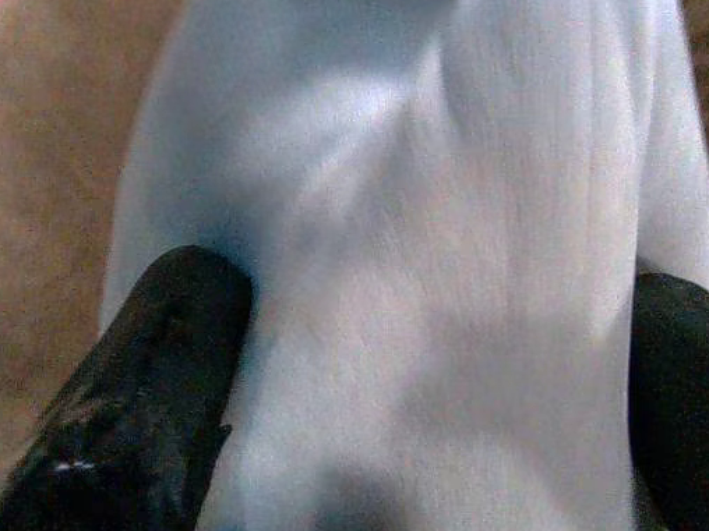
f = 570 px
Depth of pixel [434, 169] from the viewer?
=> Maybe 6.6 centimetres.
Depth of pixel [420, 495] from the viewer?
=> Maybe 6.6 centimetres.
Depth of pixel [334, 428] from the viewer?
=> Maybe 6.9 centimetres.
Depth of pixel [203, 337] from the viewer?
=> Maybe 7.5 centimetres.
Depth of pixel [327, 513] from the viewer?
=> Maybe 6.9 centimetres.
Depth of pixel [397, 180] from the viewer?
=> Maybe 6.9 centimetres.
